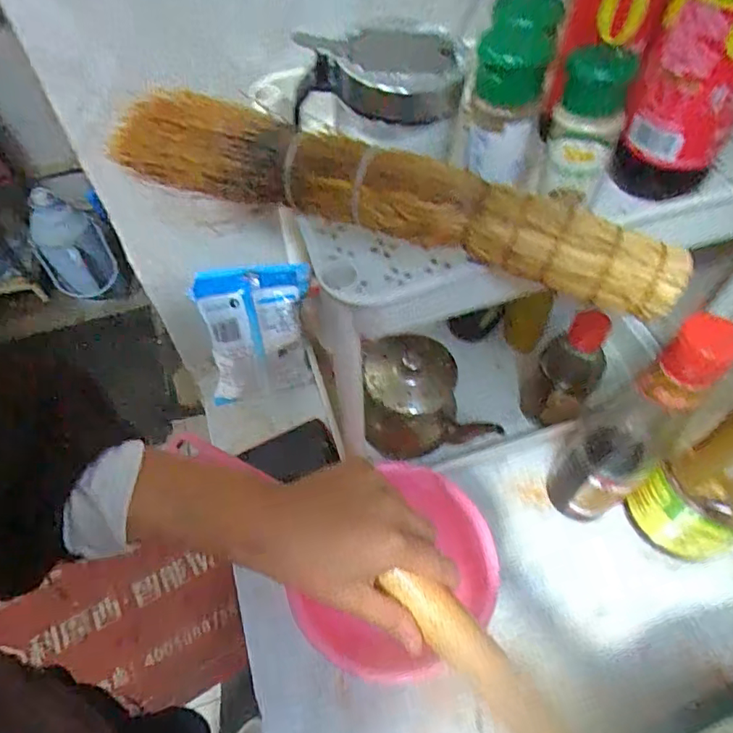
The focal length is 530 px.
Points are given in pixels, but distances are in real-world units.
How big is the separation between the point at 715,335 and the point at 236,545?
11.88 inches

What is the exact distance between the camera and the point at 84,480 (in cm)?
27.3

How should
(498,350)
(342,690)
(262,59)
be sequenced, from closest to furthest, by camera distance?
(262,59)
(342,690)
(498,350)

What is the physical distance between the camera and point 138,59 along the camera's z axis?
0.39m

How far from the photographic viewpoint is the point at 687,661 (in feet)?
1.50

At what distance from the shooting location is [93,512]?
27.7cm

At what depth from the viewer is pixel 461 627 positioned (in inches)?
12.16

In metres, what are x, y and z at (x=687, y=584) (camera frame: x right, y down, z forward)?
(0.285, 0.194, 0.474)

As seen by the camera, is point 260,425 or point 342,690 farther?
point 260,425

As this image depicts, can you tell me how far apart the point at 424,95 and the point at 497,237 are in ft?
0.36

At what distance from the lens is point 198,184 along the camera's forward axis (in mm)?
304

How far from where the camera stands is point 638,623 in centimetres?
46.7

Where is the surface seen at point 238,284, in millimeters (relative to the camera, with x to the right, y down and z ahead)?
(-118, -76, 491)

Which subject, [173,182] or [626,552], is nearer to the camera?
[173,182]

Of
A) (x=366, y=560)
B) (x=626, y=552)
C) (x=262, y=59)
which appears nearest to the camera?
(x=366, y=560)

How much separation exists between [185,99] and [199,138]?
0.02m

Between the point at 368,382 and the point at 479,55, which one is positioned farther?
the point at 368,382

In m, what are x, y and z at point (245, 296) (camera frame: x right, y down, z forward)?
(-0.113, -0.066, 0.501)

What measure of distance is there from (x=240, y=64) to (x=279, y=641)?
0.45 meters

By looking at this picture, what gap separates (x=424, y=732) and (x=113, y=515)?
0.31 meters

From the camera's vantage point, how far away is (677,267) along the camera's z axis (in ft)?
0.76

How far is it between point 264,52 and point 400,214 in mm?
182

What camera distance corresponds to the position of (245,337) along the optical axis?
20.52 inches
